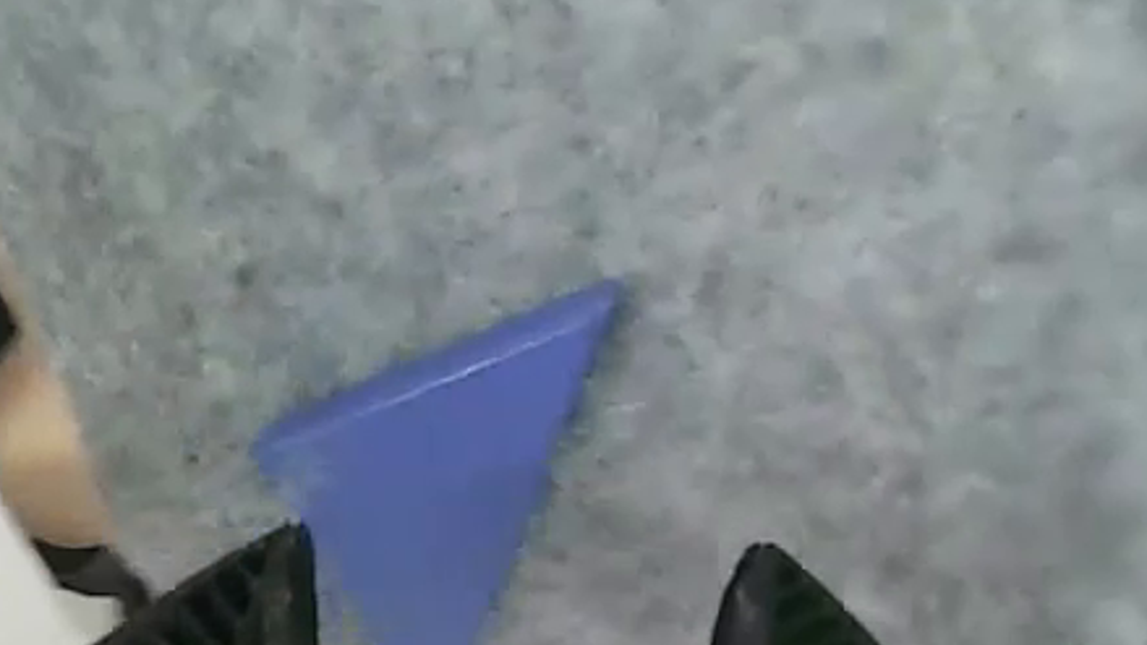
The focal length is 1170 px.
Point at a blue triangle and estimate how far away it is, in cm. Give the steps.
Position in the image: (416, 473)
Edges: (305, 407), (535, 506)
Apparent size = sqrt((535 - 305)^2 + (506 - 407)^2) = 250 px
Real size ≈ 3.1 cm
Distance from the camera = focal length * real size / apparent size = 1170 * 3.1 / 250 = 14.5 cm
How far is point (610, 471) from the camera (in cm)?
14.5
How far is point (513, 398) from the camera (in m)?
0.134
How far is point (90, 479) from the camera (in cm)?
17.4
